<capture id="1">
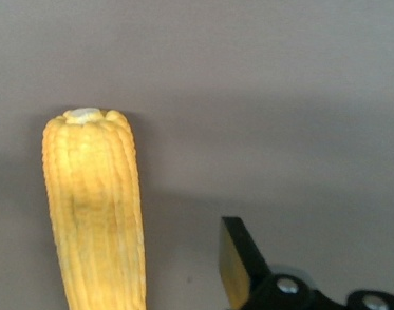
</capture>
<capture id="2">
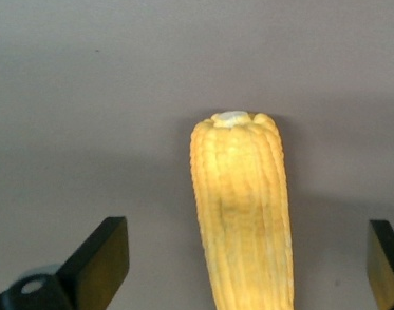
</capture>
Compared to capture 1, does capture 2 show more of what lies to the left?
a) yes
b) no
a
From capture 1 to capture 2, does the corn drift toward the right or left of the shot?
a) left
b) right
b
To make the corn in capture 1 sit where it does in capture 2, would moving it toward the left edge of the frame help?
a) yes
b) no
b
